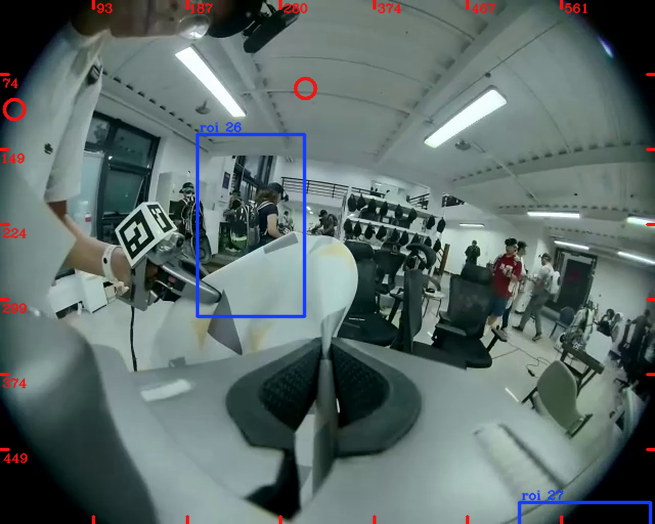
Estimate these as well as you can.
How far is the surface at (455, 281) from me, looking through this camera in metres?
approximately 1.33 m
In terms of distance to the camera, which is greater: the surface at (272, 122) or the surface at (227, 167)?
the surface at (227, 167)
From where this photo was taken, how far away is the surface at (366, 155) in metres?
approximately 2.84 m
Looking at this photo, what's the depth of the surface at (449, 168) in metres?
approximately 2.42 m
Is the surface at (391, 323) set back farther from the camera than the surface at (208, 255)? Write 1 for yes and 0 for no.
0
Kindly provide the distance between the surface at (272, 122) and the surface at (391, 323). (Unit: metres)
approximately 3.13 m
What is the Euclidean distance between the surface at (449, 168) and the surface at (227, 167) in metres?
approximately 5.44 m
